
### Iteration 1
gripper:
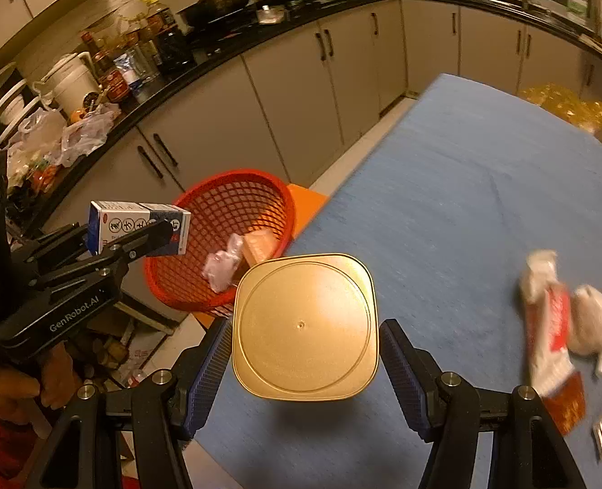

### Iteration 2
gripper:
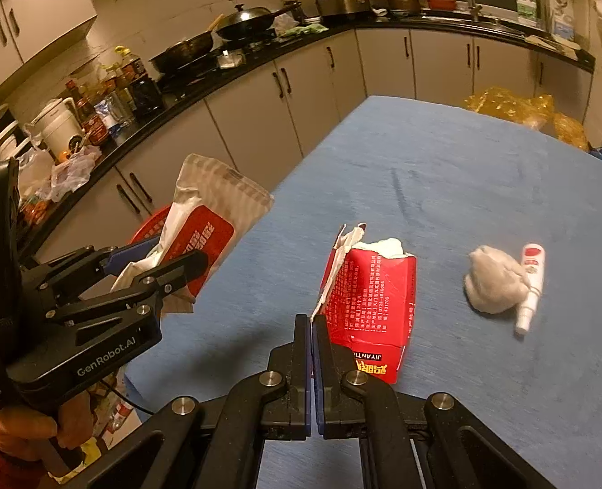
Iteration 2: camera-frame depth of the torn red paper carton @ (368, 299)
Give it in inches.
Roughly 6.0 inches.
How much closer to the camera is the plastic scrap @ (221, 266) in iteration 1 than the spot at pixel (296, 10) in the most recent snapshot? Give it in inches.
37.5 inches.
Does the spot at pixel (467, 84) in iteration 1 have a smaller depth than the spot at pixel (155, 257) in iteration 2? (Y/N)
N.
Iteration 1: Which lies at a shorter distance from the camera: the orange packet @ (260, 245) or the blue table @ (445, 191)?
The blue table.
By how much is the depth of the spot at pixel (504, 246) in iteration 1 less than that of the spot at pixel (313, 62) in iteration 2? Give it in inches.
37.3 inches.
